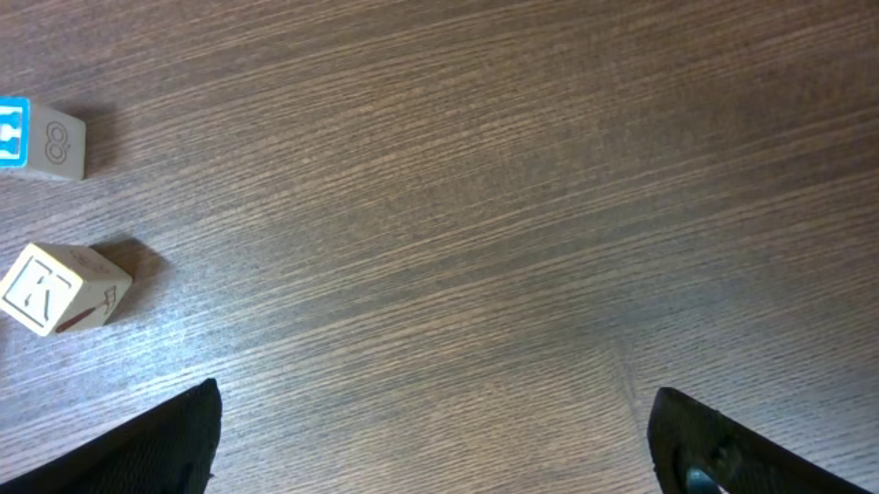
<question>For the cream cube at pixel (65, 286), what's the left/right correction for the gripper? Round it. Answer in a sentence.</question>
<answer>The sideways correction needed to align the end effector with the cream cube at pixel (65, 286) is 6 inches to the left.</answer>
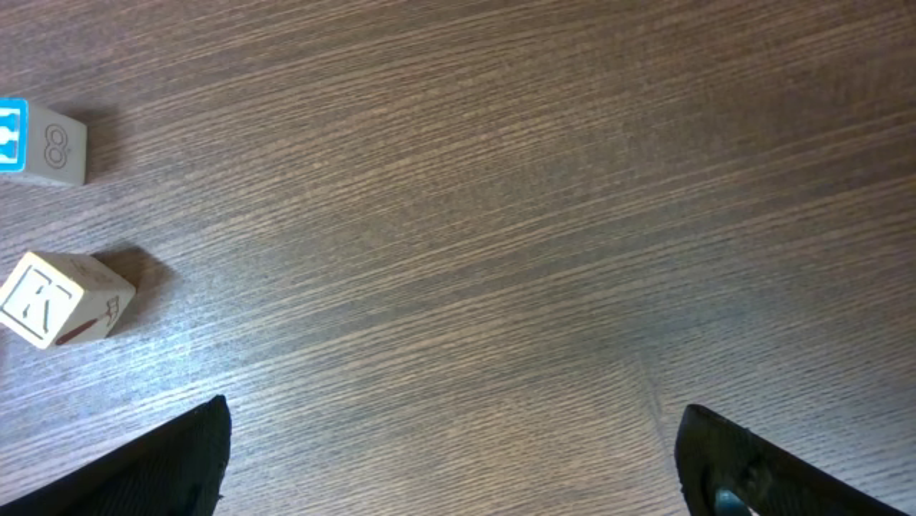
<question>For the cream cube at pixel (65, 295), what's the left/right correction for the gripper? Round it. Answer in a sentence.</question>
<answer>The sideways correction needed to align the end effector with the cream cube at pixel (65, 295) is 6 inches to the left.</answer>
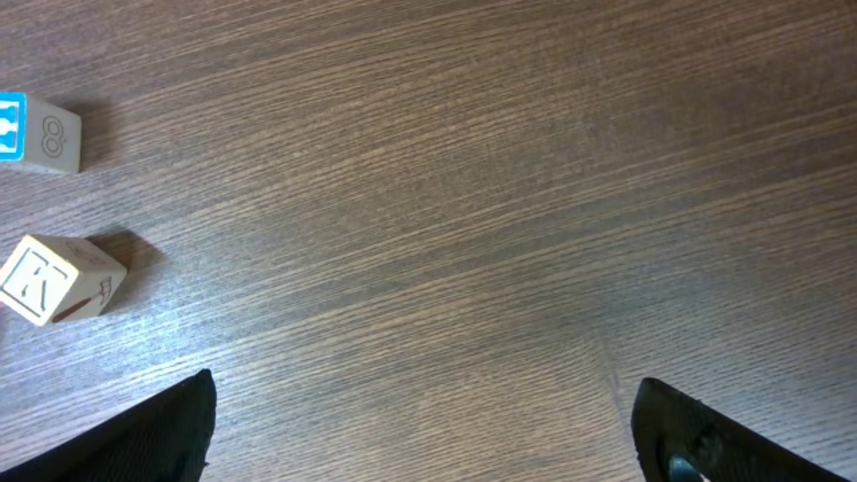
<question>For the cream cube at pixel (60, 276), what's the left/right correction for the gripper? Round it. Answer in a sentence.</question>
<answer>The sideways correction needed to align the end effector with the cream cube at pixel (60, 276) is 6 inches to the left.</answer>
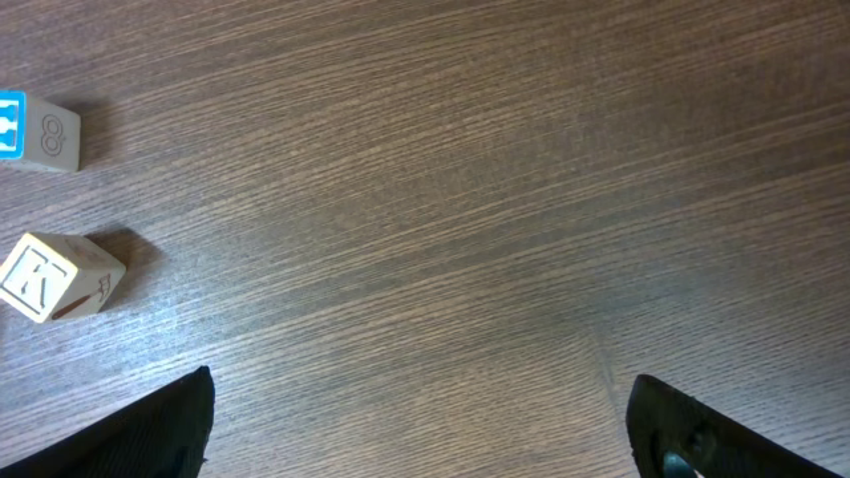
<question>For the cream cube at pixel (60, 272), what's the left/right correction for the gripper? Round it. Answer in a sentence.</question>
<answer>The sideways correction needed to align the end effector with the cream cube at pixel (60, 272) is 6 inches to the left.</answer>
